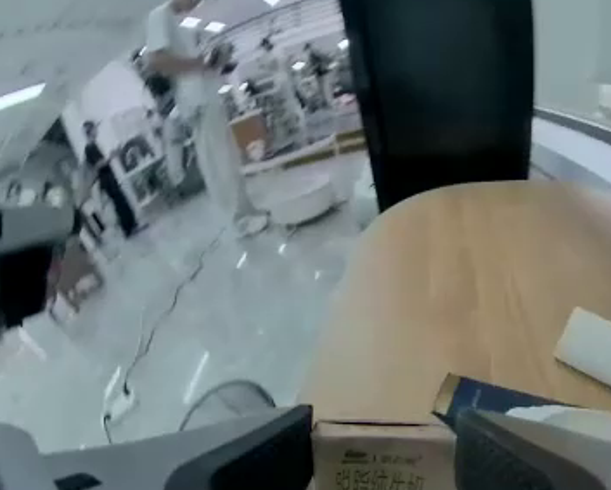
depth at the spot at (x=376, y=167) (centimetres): 61.6
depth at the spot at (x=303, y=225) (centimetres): 168.3
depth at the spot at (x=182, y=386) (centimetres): 93.2
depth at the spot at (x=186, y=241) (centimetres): 238.7
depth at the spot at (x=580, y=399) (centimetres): 10.0
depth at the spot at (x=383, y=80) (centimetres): 50.8
